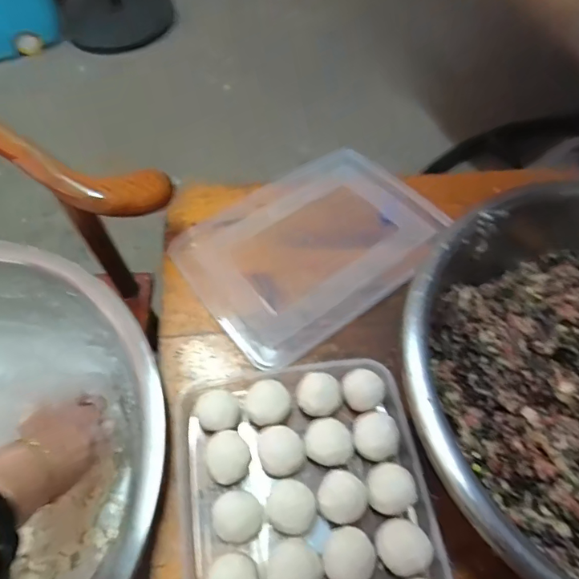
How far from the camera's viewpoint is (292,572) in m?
0.366

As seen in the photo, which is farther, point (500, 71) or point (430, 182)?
point (500, 71)

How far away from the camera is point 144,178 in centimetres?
49.2

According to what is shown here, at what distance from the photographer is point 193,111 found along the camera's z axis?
5.761 ft

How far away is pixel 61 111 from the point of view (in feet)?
5.599

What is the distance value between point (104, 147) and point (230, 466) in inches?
66.28

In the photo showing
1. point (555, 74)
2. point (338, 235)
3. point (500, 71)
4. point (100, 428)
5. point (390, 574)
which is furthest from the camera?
point (500, 71)

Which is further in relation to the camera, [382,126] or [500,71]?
[382,126]

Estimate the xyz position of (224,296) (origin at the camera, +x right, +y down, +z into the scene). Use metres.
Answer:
(-0.076, 0.008, 0.532)

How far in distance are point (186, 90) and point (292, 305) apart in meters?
1.463

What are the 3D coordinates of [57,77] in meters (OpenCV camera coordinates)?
(-0.850, -0.774, 1.655)

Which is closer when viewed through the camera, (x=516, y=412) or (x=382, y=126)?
(x=516, y=412)

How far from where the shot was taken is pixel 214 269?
540mm

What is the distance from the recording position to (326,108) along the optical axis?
1672mm

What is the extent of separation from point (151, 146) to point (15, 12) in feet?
1.948

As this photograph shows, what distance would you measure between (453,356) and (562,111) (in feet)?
3.462

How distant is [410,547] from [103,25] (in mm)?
1990

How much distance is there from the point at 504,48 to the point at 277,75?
72.6 cm

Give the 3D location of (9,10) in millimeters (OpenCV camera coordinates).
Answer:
(-930, -925, 1498)

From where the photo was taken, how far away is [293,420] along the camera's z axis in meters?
0.467

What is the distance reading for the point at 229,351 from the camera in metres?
0.499

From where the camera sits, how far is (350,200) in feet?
1.930

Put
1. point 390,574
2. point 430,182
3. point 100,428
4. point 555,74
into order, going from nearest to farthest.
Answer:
point 390,574 < point 100,428 < point 430,182 < point 555,74
